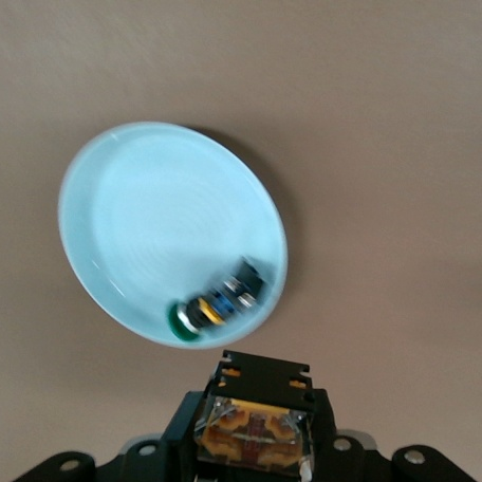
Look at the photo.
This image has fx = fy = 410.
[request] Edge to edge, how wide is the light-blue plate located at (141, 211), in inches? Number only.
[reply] 7.4
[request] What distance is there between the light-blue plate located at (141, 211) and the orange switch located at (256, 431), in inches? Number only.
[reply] 9.7
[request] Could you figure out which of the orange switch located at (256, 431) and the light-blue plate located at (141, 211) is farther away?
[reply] light-blue plate
